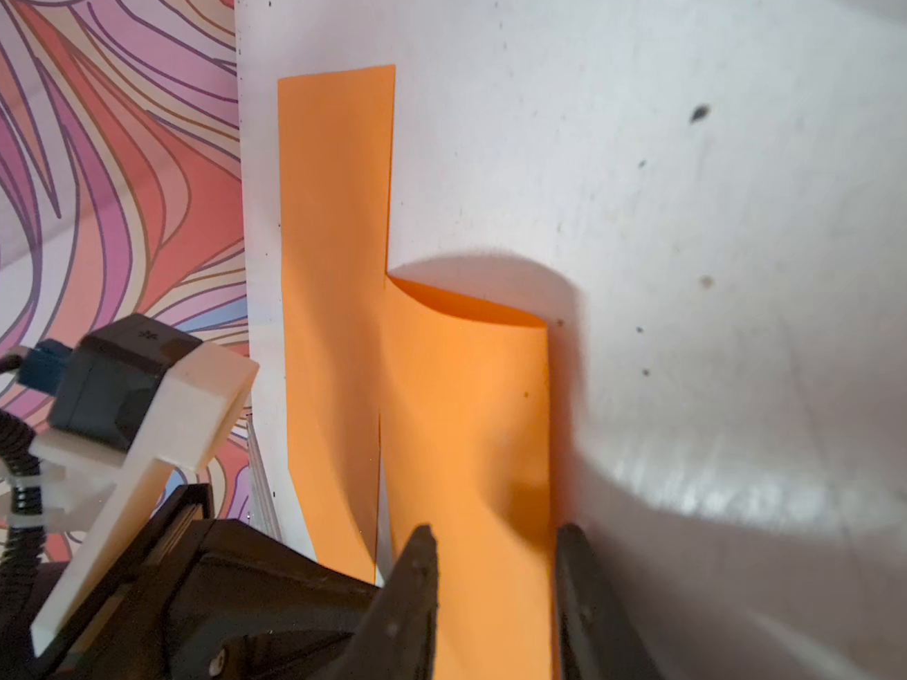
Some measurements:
The left/right gap between the gripper fingers and the orange sheet at (453, 411) measures 15 millimetres left.
For the fingertips to be even with the orange sheet at (453, 411), the arm must advance 39 millimetres.
